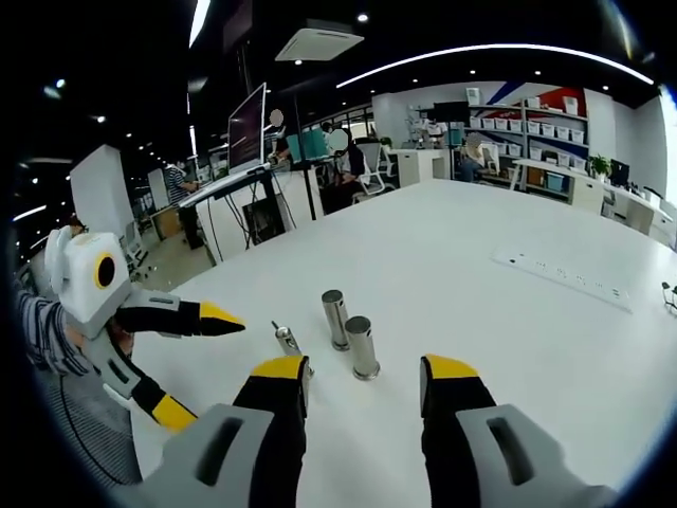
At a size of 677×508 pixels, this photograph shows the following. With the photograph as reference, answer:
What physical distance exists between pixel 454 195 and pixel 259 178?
0.641 metres

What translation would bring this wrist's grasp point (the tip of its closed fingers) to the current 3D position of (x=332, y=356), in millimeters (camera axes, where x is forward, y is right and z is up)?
(85, -23, -36)

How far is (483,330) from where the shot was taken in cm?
20.3

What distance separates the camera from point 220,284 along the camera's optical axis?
1.194ft

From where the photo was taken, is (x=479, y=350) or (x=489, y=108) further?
(x=489, y=108)

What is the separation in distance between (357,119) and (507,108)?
12.574ft

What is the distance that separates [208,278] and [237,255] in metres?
0.096

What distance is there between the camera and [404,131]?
4.910 meters

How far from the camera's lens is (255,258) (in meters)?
0.439

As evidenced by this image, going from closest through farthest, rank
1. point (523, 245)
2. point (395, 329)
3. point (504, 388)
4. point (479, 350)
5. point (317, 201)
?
point (504, 388)
point (479, 350)
point (395, 329)
point (523, 245)
point (317, 201)

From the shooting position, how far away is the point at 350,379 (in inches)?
7.23

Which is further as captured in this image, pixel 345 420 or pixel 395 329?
pixel 395 329

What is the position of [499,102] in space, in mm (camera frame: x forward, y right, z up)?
(3192, 3252, 3453)

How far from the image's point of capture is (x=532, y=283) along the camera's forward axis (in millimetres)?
246

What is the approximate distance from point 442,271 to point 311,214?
5.677 feet

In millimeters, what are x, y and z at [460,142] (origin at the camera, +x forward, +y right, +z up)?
(3098, 1834, 1970)

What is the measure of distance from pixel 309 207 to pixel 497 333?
2022 millimetres

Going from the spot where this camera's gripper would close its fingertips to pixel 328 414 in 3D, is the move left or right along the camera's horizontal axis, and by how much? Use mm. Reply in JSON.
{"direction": "left", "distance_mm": 24}

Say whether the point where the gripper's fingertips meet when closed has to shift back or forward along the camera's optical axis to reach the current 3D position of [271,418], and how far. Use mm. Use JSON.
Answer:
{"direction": "back", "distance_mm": 69}

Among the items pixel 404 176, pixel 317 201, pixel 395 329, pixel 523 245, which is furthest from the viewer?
pixel 404 176

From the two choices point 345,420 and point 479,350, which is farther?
point 479,350

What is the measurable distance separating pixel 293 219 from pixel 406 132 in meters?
4.435

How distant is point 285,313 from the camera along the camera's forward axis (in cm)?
27.7

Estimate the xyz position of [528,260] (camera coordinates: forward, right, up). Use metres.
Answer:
(0.294, 0.298, -0.003)

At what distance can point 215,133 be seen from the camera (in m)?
3.847

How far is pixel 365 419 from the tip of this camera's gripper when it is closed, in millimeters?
71

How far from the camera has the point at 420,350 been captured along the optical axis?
0.658 feet
